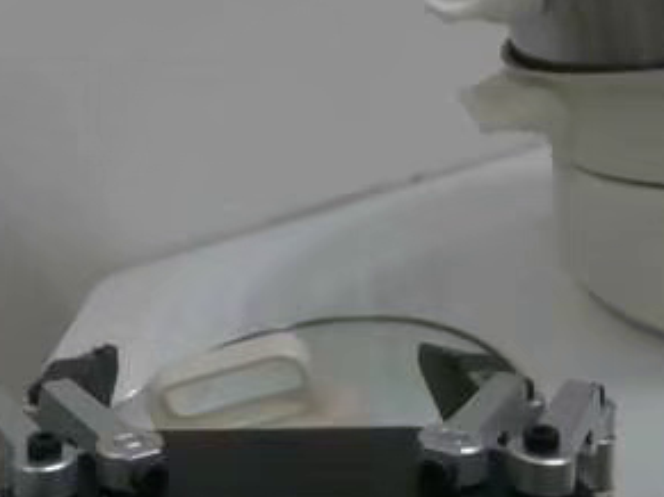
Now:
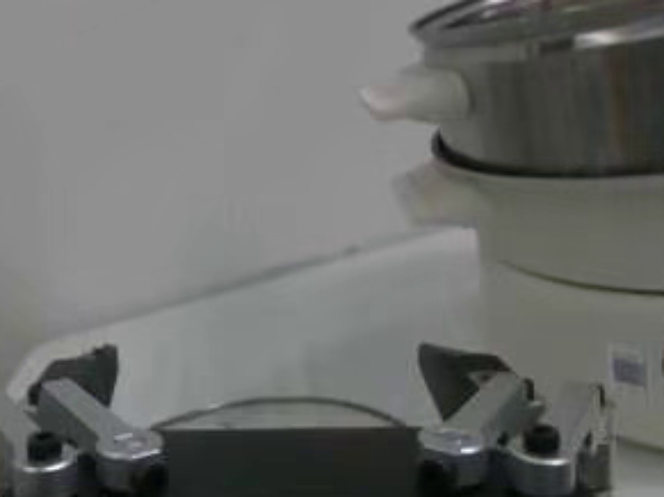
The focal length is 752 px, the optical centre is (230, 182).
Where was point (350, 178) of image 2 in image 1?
[415, 103]
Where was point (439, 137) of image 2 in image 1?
[511, 44]
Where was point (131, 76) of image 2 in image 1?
[190, 4]
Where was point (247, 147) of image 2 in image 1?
[309, 73]
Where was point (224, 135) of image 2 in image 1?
[285, 62]
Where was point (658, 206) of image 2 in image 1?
out of view
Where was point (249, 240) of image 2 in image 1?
[313, 169]
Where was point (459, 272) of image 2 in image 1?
[530, 194]
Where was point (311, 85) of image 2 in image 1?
[374, 7]
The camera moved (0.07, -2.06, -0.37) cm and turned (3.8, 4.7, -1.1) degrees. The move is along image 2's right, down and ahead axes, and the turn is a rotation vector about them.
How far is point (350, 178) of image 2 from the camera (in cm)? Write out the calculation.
Same point in image 1: (415, 103)
Lens distortion: small
Corrected for the turn = (415, 103) rotated by (-3.8, -4.7, 1.1) degrees = (351, 157)
Disparity in y = 157 - 178 = -21 px
Pixels from centre = 157 - 182 = -25 px
Depth = (focal length * move down - pixels from centre * move ahead) / disparity = (752 * (-2.06) - (-25) * (-0.37)) / (-21) = (-1549.12 - 9.25) / (-21) = -1558.37 / (-21) = 74.2 cm
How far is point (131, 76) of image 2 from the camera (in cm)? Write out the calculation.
Same point in image 1: (190, 4)
Lens distortion: small
Corrected for the turn = (190, 4) rotated by (-3.8, -4.7, 1.1) degrees = (132, 54)
Disparity in y = 54 - 76 = -22 px
Pixels from centre = 54 - 182 = -128 px
Depth = (focal length * move down - pixels from centre * move ahead) / disparity = (752 * (-2.06) - (-128) * (-0.37)) / (-22) = (-1549.12 - 47.36) / (-22) = -1596.48 / (-22) = 72.6 cm
